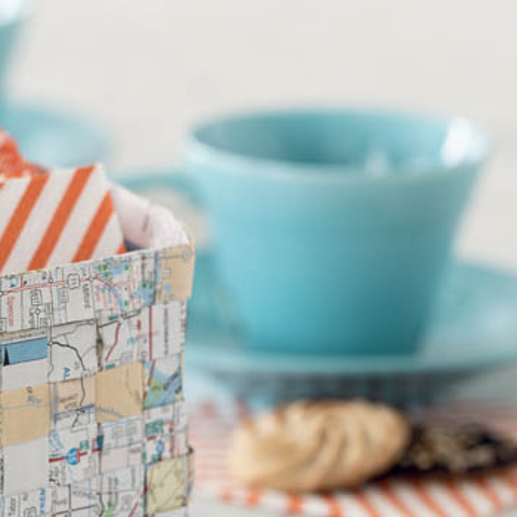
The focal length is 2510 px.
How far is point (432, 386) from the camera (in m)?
0.78
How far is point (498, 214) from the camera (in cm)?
103.0
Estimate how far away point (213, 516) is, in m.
0.73
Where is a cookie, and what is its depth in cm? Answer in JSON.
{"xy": [318, 445], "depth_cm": 73.4}
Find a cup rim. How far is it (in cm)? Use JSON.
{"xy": [334, 170], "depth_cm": 82.0}
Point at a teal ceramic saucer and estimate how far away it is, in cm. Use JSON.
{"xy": [9, 115], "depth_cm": 97.2}
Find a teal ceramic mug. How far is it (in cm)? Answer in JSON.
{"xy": [333, 222], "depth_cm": 77.4}
